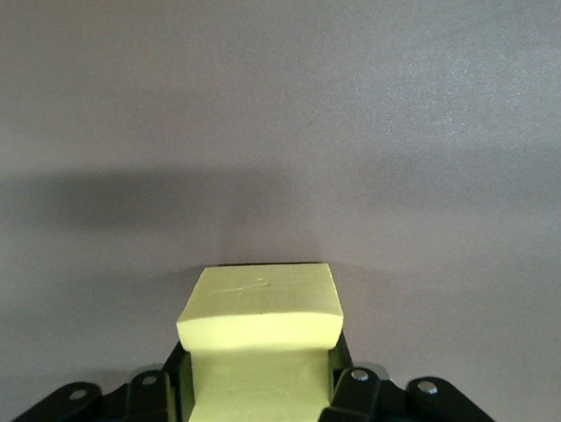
Prompt: Checking: how far is pixel <111, 327> from my camera right now?
Response: ~20.4 centimetres

Prompt: Tell me which of pixel <477, 66> and pixel <556, 409> is more distant from the lens.
Response: Pixel <556, 409>

Prompt: What depth would a depth sensor at the camera report for pixel <188, 178>?
Response: ~18.6 centimetres

